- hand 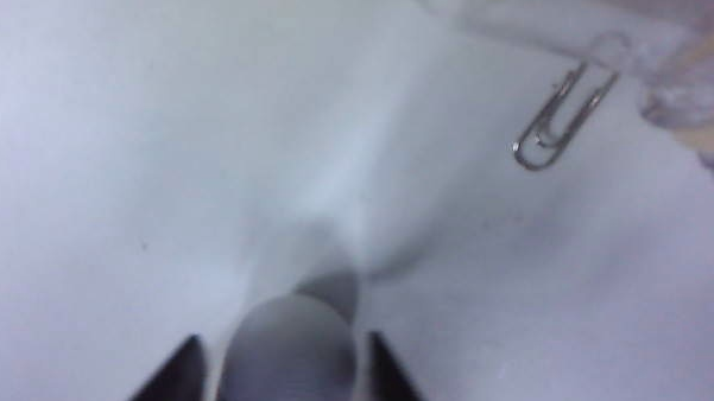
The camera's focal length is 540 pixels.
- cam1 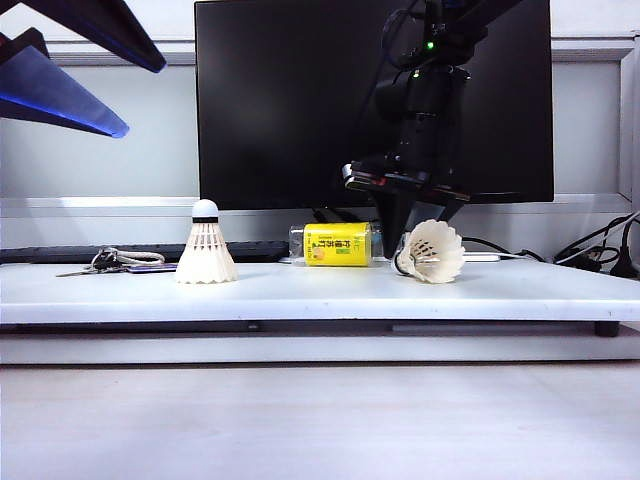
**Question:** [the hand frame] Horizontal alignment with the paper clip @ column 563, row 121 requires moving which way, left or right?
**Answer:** right

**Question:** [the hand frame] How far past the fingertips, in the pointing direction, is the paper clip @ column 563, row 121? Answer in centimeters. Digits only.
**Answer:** 3.2

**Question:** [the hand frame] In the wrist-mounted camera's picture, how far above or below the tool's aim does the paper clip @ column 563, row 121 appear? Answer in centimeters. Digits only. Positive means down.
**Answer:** -2.7

